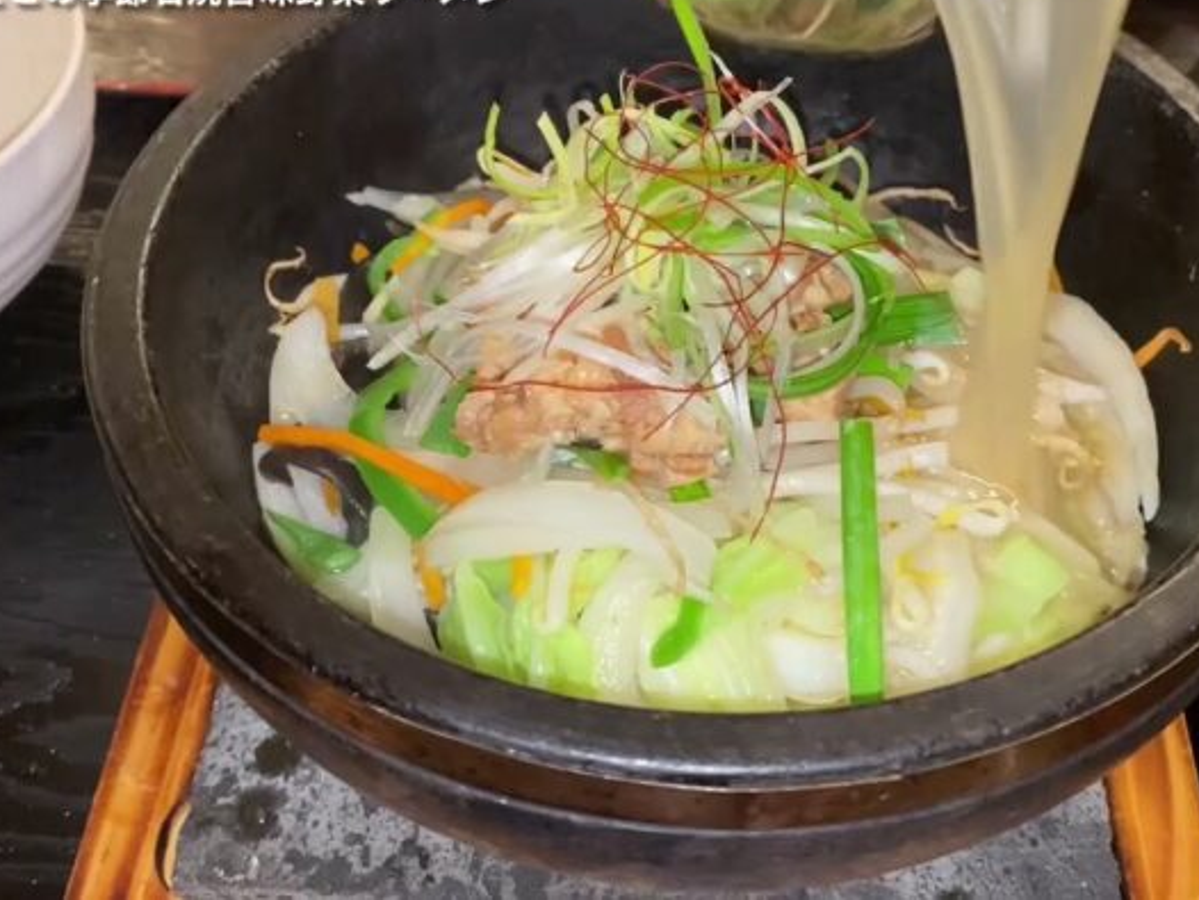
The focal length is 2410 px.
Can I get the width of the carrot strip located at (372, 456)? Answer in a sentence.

In reality, the carrot strip located at (372, 456) is 0.4 cm wide.

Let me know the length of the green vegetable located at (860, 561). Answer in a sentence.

At full length, the green vegetable located at (860, 561) measures close to 4.9 cm.

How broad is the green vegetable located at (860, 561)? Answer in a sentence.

Edge to edge, the green vegetable located at (860, 561) spans 0.6 cm.

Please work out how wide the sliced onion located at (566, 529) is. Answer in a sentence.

The width of the sliced onion located at (566, 529) is 1.2 cm.

